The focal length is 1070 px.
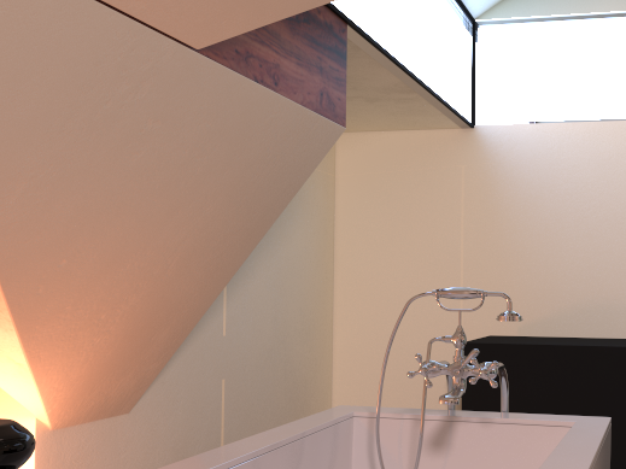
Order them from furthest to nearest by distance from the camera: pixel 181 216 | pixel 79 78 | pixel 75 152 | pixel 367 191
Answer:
1. pixel 367 191
2. pixel 181 216
3. pixel 75 152
4. pixel 79 78

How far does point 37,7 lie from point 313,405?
13.5 ft

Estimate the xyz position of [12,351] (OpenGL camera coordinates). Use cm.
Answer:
(-79, -31, -284)

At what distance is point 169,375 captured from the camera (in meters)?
4.14

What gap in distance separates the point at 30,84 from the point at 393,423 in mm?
1472

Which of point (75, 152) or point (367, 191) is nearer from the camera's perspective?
point (75, 152)

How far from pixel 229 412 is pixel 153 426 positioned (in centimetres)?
73

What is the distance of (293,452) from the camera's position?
255 centimetres

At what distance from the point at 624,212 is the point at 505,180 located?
658 mm

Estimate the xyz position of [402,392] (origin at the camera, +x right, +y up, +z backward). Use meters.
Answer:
(0.50, -0.89, -5.99)

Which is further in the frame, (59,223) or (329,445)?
(329,445)

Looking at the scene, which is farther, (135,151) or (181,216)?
(181,216)

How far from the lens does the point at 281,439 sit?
8.16 feet

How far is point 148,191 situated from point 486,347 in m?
2.39

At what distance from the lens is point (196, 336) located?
172 inches

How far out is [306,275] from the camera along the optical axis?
569 cm

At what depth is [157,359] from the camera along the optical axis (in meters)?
3.68

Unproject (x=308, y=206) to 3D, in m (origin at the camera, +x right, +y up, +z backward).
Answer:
(-0.02, 0.15, -5.72)

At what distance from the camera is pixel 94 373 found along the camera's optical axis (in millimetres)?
3315

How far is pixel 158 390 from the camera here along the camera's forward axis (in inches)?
159

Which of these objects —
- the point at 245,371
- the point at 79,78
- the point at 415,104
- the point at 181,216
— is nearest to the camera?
the point at 79,78

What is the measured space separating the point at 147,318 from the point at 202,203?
0.49 meters

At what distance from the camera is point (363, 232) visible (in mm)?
6106
